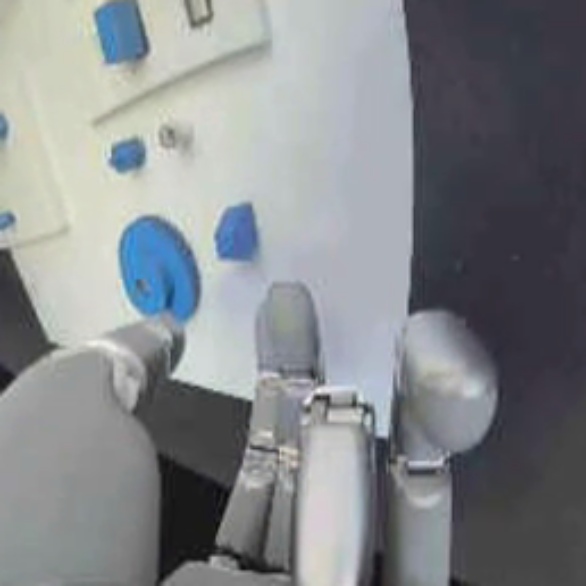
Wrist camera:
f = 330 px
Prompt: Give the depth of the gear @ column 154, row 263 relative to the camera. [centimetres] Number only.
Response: 18.6

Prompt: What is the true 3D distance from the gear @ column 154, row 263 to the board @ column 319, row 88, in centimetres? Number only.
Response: 12.0

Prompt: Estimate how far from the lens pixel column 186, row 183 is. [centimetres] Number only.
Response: 17.2

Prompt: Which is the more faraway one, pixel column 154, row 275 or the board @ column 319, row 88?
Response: pixel column 154, row 275

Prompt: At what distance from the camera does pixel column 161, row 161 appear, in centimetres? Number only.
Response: 17.1

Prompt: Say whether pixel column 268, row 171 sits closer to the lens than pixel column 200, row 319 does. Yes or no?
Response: Yes

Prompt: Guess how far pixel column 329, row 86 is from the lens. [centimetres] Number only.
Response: 12.8

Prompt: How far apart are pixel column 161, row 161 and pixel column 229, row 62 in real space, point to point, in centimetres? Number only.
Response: 6.2

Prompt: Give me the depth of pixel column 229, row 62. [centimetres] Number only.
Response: 13.6

